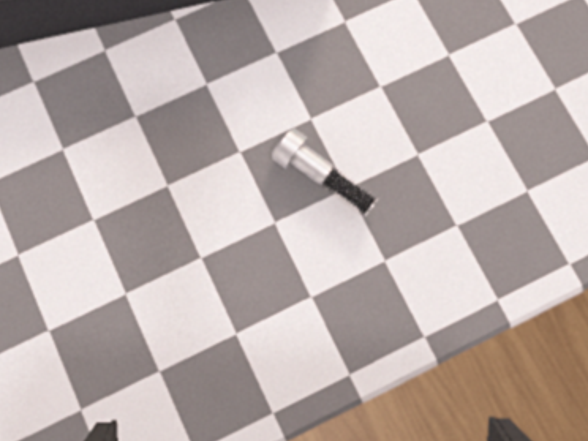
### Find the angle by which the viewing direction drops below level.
Approx. 80 deg

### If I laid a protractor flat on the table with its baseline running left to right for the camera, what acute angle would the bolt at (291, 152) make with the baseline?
Approx. 37 deg

